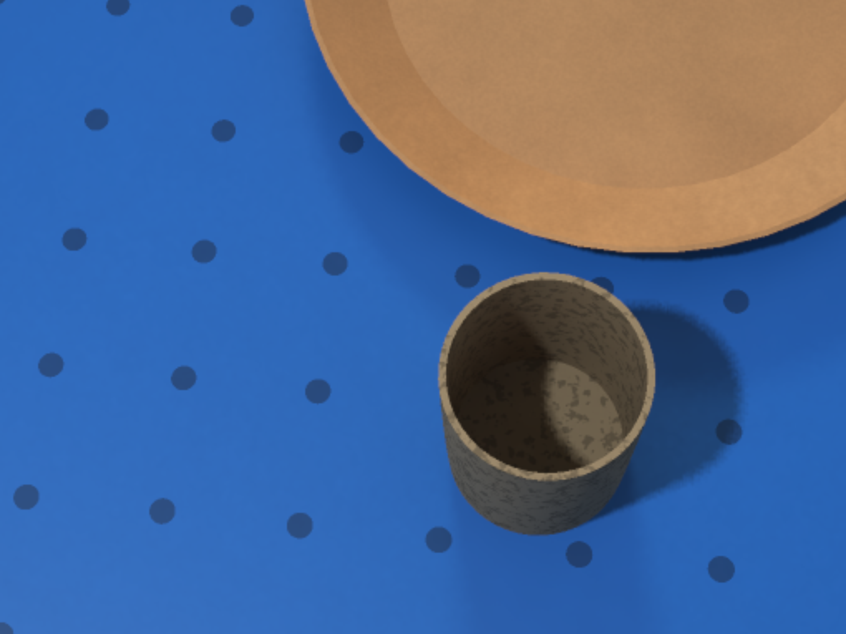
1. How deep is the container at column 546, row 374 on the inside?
Around 1.8 inches
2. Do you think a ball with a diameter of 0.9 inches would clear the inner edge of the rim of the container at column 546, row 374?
Yep
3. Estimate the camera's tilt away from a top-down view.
Around 18 deg
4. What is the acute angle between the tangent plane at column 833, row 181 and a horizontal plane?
Around 30 deg
